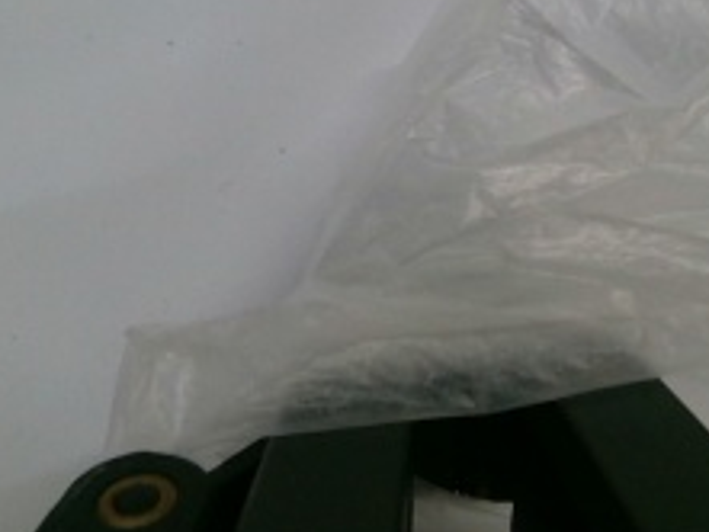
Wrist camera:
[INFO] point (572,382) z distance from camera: 74mm.
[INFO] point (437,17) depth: 117mm.
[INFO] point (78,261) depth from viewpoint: 106mm.
